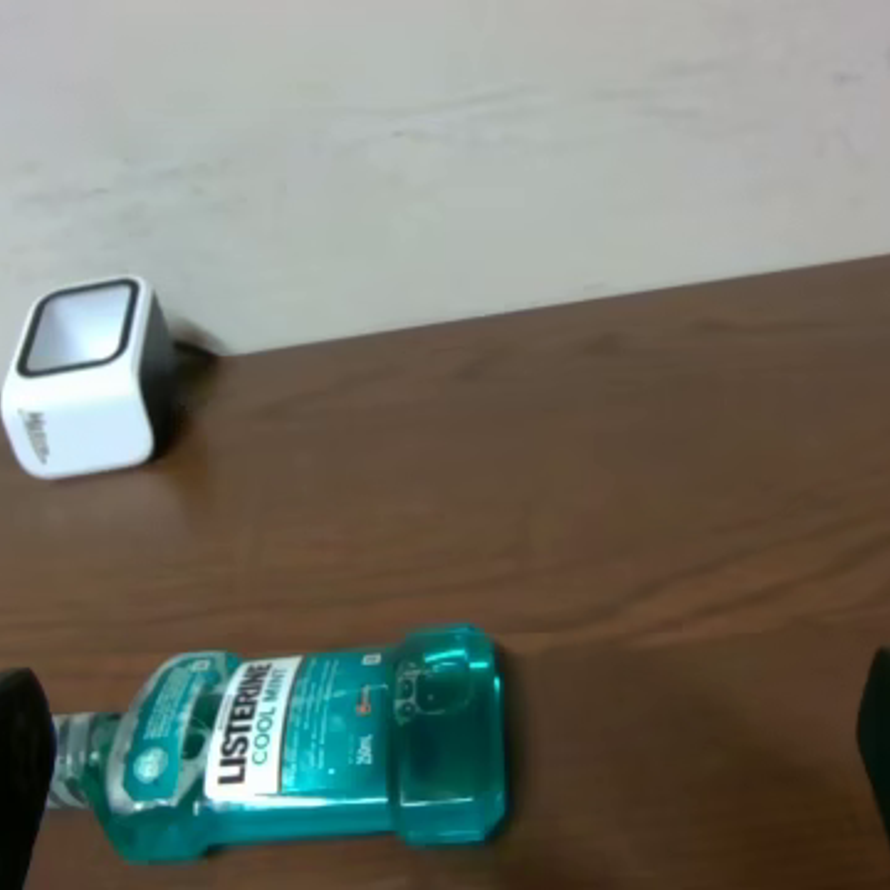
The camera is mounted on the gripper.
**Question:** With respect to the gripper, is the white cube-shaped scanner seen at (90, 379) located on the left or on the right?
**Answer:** left

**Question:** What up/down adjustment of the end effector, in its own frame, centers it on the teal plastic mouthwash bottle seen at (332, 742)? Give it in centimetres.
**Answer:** 11.9 centimetres down

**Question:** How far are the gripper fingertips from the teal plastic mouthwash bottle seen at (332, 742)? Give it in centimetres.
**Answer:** roughly 17.0 centimetres

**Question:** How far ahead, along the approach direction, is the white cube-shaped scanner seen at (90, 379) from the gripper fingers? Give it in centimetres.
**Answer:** roughly 36.9 centimetres

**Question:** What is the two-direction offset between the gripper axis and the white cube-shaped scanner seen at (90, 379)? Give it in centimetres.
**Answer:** 20.7 centimetres left, then 9.1 centimetres down

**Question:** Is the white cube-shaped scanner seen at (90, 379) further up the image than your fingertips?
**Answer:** yes

